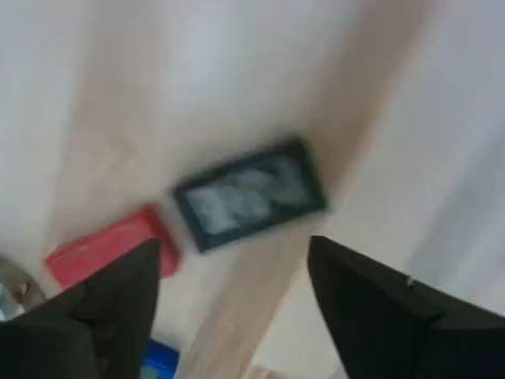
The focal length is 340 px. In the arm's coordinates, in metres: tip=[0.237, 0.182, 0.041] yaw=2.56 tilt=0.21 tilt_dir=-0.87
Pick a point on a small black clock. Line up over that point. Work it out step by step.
Small black clock: pixel (261, 190)
Spot straight below the gripper: (252, 205)
Offset right in the picture ≈ 0.004 m
Offset up in the picture ≈ 0.007 m
Picture right, in the arm's axes = (cos(yaw), sin(yaw)) = (cos(2.56), sin(2.56)) = (-0.836, 0.549)
Picture up, in the arm's axes = (-sin(yaw), cos(yaw)) = (-0.549, -0.836)
Move = offset right * picture right + offset up * picture up = 0.004 * (-0.836, 0.549) + 0.007 * (-0.549, -0.836) = (-0.007, -0.004) m
Target = tip + move = (0.237, 0.182) + (-0.007, -0.004) = (0.230, 0.178) m
Length of the move = sqrt((-0.007)^2 + (-0.004)^2) = 0.008 m
Lined up before the move (within 0.02 m)? 0.008 < 0.02, so yes
